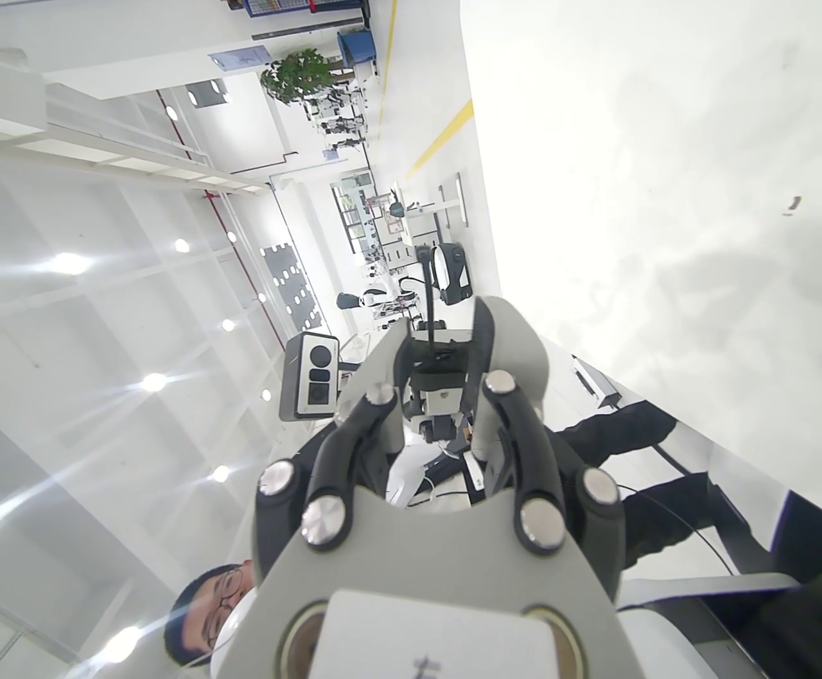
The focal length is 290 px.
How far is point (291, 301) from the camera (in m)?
6.295
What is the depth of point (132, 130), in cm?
432.1
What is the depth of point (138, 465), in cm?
327.4
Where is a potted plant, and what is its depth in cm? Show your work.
Location: (292, 78)
Opposite edges: (265, 90), (329, 62)
Apparent size = √((329 - 265)² + (90 - 62)²) = 70 px
Physical size ≈ 105.4 cm
Depth = focal length · physical size / apparent size = 290 · 105.4 / 70 = 436.7 cm
